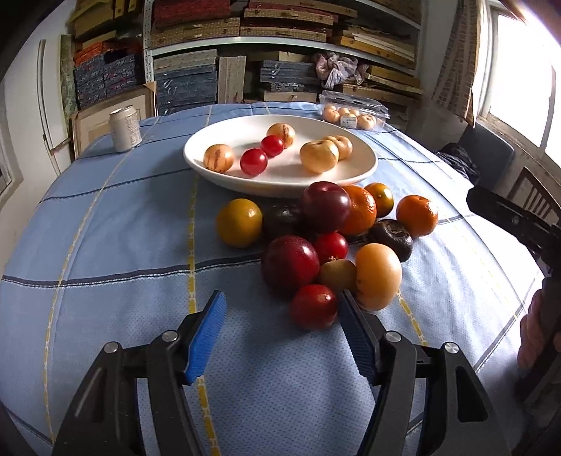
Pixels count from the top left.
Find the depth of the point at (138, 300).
13.4 cm
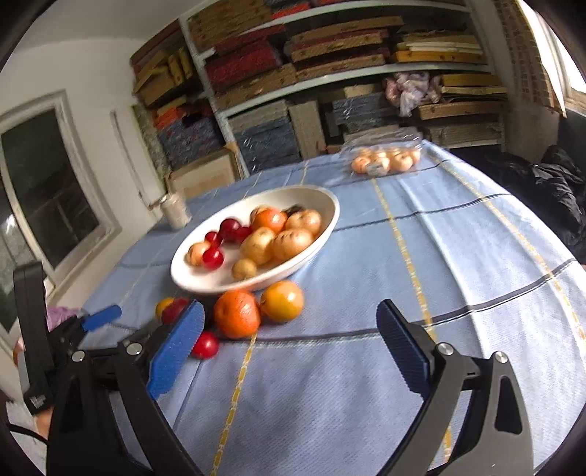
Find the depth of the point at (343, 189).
41.3 cm
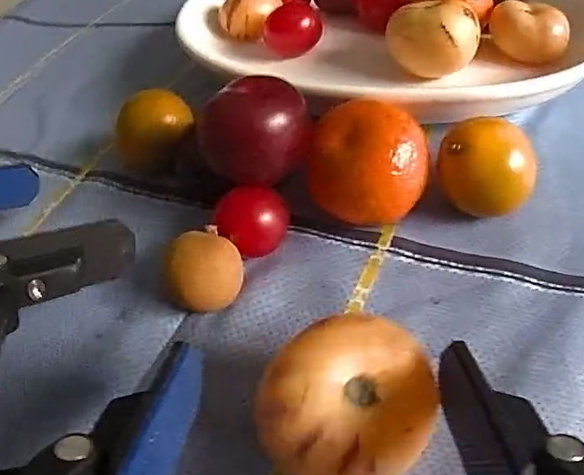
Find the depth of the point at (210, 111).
16.4 cm
